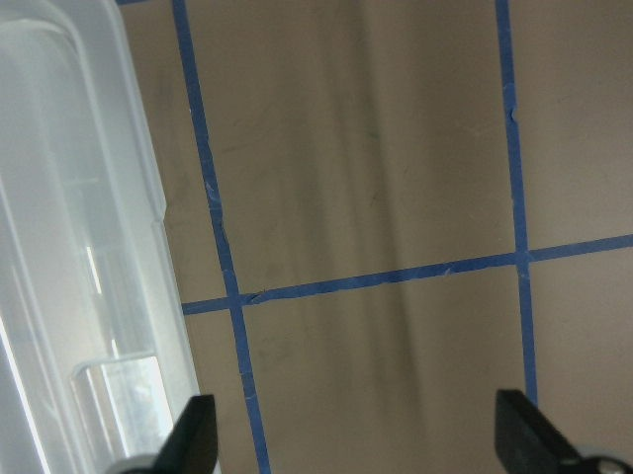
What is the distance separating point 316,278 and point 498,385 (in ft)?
0.60

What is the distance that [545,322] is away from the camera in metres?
0.39

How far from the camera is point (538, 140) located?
1.179ft

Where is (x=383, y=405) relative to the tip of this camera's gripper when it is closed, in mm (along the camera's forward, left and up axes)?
(233, -41, -87)

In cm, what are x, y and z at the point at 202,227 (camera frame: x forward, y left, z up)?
(36.0, 9.5, 0.5)

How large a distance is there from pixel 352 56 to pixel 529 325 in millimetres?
263

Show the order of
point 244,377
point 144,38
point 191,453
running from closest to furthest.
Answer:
point 191,453 < point 144,38 < point 244,377

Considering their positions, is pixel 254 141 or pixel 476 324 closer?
pixel 254 141

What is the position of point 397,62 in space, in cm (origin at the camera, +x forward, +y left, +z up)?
(34.6, -5.6, 13.0)

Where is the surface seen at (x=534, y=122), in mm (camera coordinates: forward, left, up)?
(357, -166, 87)

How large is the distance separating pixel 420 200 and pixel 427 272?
0.06 metres

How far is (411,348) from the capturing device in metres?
0.38

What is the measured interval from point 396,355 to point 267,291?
0.12m

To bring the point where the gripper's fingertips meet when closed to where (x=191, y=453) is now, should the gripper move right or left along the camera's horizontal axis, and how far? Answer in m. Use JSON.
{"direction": "left", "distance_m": 0.044}

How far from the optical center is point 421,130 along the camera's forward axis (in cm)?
35.5

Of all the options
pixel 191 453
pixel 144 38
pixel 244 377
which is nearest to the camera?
pixel 191 453

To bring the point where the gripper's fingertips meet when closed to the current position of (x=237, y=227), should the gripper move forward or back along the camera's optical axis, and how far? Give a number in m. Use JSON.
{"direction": "forward", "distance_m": 0.202}

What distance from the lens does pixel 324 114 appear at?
1.148 ft

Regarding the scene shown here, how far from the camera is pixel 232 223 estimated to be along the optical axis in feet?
1.18

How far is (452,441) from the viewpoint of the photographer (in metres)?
0.40

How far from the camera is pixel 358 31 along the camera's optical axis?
1.117ft

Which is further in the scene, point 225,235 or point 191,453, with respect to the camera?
point 225,235

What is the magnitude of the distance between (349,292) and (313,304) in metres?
0.03

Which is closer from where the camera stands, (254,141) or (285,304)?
(254,141)

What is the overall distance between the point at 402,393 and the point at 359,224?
0.15 m

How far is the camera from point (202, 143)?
350mm

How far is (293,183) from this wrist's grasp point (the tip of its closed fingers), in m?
0.22
